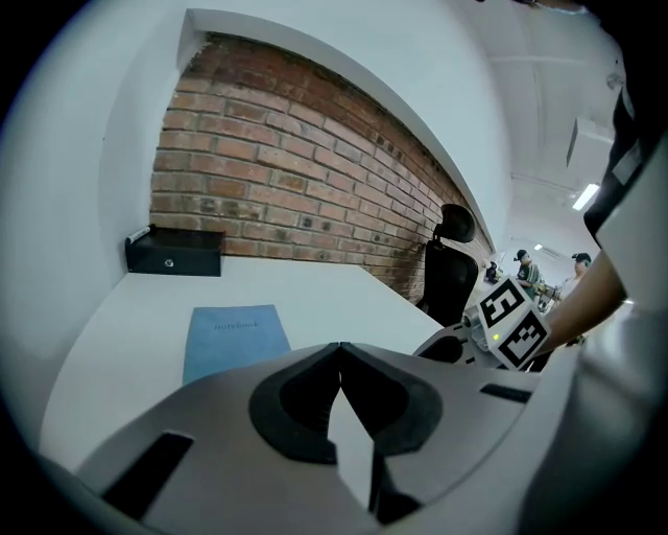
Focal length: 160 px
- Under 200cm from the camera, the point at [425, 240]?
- yes
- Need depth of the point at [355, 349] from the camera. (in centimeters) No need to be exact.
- 9cm
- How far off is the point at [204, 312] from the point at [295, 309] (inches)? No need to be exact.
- 7in
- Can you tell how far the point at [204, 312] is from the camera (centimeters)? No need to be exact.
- 22cm
